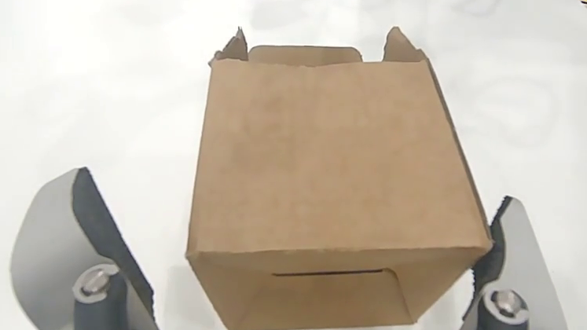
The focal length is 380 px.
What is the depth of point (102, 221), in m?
0.092
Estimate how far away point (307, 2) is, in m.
0.310
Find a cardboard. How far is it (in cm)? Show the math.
Location: (338, 208)
Edges: (194, 181), (470, 177)
Size in the image = sqrt((470 - 194)^2 + (181 - 177)^2) = 276 px
Actual size: about 7.3 cm
Distance from the camera = focal length * actual size / size in the image = 380 * 7.3 / 276 = 10.1 cm
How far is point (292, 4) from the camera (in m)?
0.308
